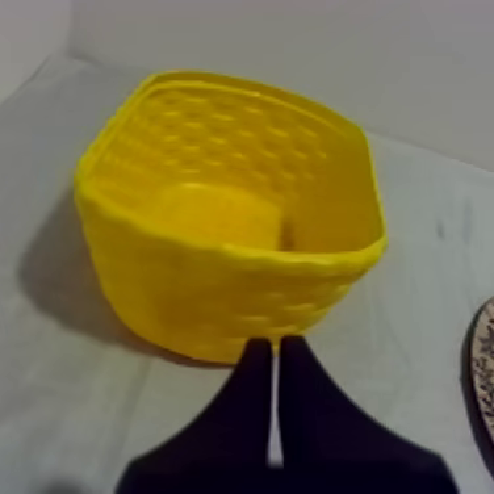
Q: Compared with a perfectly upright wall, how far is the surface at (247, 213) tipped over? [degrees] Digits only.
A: 87
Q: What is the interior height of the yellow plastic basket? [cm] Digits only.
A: 11.1
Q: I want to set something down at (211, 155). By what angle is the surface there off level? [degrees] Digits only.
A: 80
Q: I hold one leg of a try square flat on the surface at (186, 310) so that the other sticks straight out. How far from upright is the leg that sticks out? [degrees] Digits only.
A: 83
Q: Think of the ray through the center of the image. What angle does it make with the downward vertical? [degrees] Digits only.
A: 51
